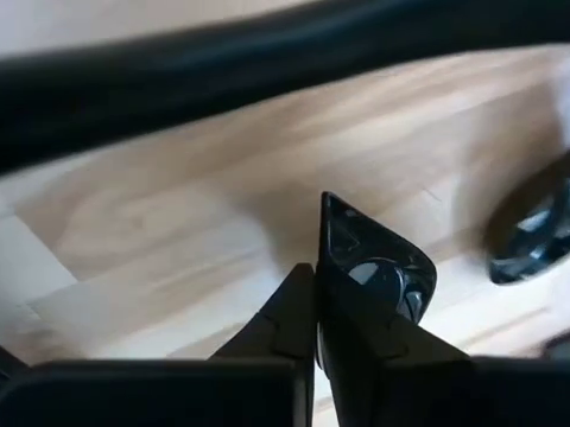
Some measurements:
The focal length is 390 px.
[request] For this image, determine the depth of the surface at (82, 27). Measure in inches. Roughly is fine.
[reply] ~3 in
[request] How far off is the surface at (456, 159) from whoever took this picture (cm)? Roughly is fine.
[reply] ~12 cm
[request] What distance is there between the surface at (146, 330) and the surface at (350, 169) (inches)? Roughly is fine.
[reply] ~3 in
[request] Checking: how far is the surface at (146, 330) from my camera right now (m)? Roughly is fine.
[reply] ~0.12 m
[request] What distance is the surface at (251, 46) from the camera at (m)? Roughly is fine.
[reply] ~0.08 m
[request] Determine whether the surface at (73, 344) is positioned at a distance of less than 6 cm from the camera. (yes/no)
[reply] No
